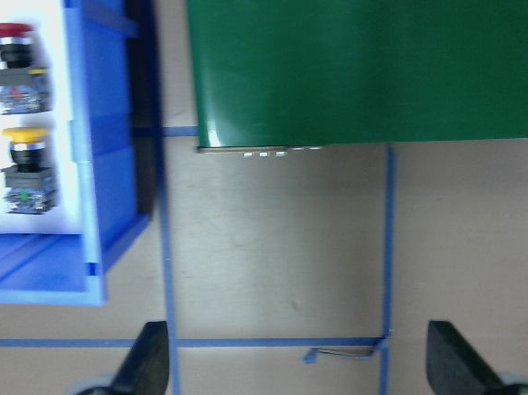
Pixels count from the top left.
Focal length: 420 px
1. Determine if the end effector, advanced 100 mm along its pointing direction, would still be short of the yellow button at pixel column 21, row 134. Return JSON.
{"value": true}
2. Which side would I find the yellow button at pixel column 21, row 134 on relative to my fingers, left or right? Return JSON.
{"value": "left"}
